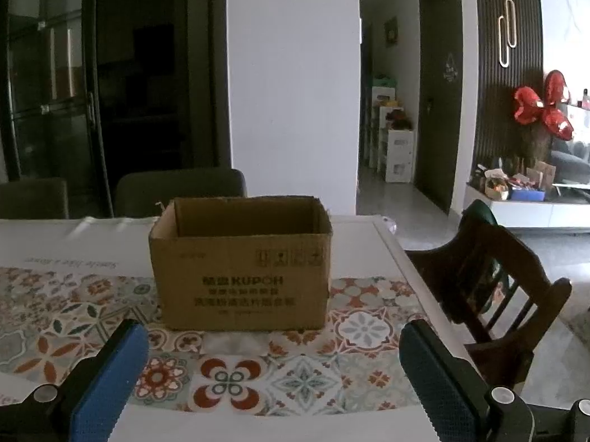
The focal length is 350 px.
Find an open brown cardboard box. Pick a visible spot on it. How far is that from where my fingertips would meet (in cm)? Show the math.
Where the fingertips would meet: pixel (277, 318), depth ≈ 12.9 cm
Open brown cardboard box: pixel (241, 266), depth ≈ 42.5 cm
Ahead = object depth − fingertip depth = 42.5 − 12.9 = 29.6 cm
Right of the fingertips ≈ -4.1 cm
Down from the fingertips ≈ 1.7 cm
Straight-line distance = √(ahead² + right² + down²) = √(29.6² + (-4.1)² + 1.7²) = 29.9 cm
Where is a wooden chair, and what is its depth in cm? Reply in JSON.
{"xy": [494, 280], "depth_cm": 59.6}
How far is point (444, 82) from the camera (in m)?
2.717
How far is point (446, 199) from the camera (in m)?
2.834
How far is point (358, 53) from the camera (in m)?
1.397
